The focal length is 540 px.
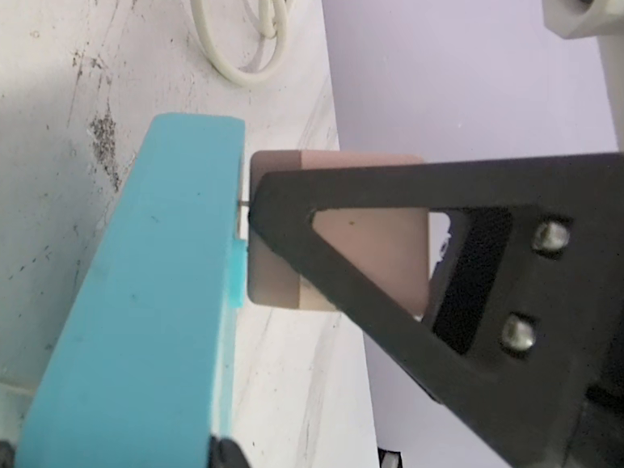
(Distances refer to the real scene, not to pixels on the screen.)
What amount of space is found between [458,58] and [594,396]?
45.5 cm

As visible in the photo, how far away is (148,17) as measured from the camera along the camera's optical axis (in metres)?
0.220

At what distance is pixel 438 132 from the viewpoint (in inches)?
22.38

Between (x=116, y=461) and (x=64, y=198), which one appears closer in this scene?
(x=116, y=461)

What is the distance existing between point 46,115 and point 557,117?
487mm

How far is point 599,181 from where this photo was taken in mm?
139

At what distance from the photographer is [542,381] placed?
0.456 feet

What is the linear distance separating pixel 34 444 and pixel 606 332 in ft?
0.369

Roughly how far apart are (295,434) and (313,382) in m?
0.048

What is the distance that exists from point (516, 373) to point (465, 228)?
3.9cm

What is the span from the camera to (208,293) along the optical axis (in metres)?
0.115

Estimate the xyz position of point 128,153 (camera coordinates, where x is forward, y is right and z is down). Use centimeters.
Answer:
(20.4, -7.0, -2.9)

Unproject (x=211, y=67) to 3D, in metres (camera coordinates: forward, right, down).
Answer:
(0.280, -0.051, -0.081)

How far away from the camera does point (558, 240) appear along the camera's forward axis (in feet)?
0.466

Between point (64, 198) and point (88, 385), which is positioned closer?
point (88, 385)

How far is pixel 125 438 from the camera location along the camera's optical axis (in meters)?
0.086

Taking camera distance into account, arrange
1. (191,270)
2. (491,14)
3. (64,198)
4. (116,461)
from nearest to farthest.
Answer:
(116,461), (191,270), (64,198), (491,14)

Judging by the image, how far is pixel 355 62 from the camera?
22.16 inches

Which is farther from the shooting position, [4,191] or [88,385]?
[4,191]

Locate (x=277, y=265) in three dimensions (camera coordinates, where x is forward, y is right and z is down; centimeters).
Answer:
(16.0, -1.1, 0.8)

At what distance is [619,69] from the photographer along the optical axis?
0.187m

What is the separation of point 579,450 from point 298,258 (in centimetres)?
6.4

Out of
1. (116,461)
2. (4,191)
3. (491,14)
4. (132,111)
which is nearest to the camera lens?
(116,461)
